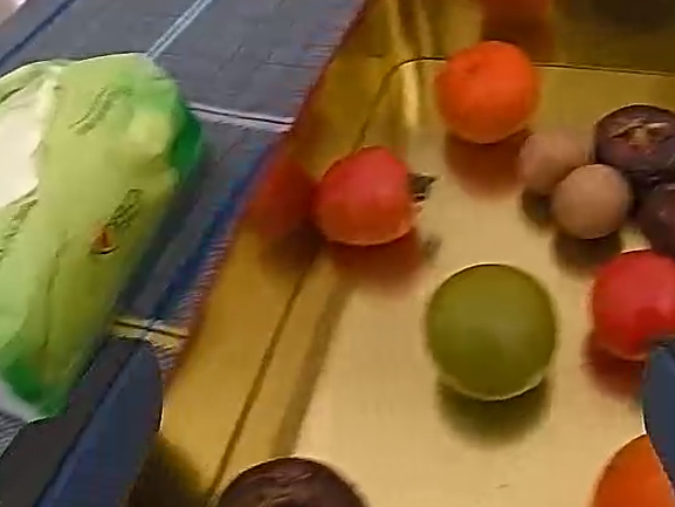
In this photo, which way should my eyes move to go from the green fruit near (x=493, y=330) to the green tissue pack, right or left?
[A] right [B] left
[B] left
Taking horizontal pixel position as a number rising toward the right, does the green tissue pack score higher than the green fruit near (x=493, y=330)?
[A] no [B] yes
[A] no
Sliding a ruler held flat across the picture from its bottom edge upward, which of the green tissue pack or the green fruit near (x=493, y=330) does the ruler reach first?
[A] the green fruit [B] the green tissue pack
[A] the green fruit
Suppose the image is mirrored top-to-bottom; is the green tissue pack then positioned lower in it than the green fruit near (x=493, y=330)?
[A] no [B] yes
[B] yes
